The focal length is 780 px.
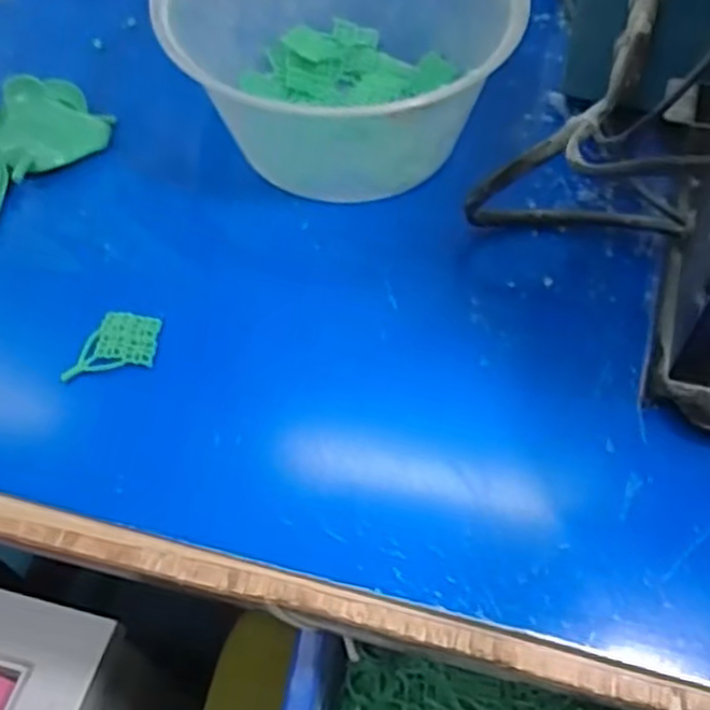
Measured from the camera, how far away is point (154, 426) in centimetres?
32.9

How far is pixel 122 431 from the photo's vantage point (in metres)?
0.327

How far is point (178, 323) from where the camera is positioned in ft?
1.179

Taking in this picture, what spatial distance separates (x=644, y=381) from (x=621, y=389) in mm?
11

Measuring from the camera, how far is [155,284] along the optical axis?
0.373m

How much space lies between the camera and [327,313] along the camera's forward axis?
1.189 feet

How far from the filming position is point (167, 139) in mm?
426

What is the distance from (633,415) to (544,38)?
25.0cm

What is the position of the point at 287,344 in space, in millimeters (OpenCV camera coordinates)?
(-30, -4, 353)

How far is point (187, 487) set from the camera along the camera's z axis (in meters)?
0.314

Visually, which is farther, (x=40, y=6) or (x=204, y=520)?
(x=40, y=6)

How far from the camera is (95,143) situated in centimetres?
42.0

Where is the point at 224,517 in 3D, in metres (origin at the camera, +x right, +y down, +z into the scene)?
(-0.051, 0.064, 0.307)

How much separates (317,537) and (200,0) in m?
0.268

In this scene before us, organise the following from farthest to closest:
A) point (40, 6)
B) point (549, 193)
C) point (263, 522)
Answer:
point (40, 6) → point (549, 193) → point (263, 522)

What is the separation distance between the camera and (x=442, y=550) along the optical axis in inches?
11.54

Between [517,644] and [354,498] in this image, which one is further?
[354,498]

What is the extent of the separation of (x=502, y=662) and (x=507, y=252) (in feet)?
0.626

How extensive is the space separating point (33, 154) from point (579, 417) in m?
0.294

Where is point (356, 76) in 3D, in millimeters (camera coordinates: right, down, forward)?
(2, -152, 440)

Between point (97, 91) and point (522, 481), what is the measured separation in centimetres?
31.5

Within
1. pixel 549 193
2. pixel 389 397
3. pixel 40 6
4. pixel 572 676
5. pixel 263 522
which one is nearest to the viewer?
pixel 572 676

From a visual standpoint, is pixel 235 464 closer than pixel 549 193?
Yes
